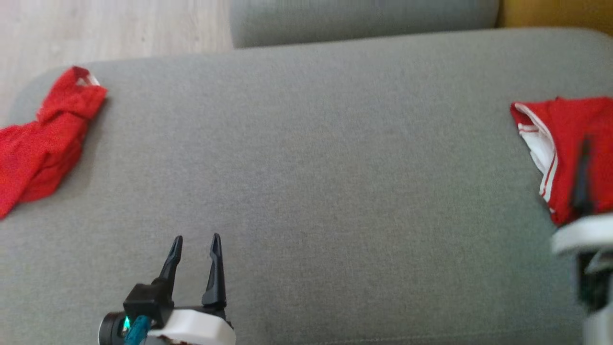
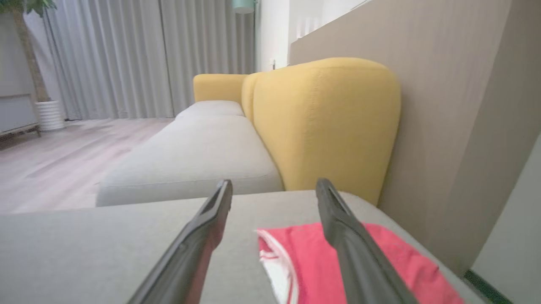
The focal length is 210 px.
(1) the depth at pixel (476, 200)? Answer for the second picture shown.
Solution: Around 53.4cm.
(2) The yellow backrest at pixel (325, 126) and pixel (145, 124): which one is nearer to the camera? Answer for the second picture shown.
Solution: the yellow backrest at pixel (325, 126)
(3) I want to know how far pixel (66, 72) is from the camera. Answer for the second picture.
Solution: Around 297.9cm.
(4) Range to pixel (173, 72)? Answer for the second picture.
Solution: Looks like 333.6cm.
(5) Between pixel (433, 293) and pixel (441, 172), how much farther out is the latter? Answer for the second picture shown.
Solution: About 28.8cm.
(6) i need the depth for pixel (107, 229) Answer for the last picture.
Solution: About 33.7cm from the camera.
